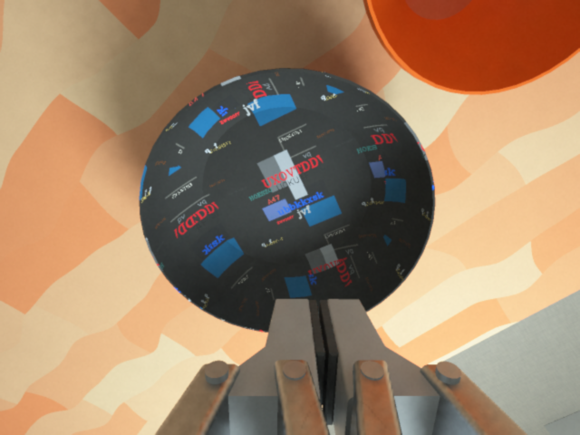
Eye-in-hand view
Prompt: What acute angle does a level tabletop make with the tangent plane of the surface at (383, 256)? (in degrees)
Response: 67

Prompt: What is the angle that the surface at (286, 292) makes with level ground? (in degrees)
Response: 58

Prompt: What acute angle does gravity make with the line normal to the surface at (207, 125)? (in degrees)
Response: 49

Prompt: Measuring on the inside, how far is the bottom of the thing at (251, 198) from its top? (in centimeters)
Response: 4.0

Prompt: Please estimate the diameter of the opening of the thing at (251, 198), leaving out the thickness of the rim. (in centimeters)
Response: 13.5

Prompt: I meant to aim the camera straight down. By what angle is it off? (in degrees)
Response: 27

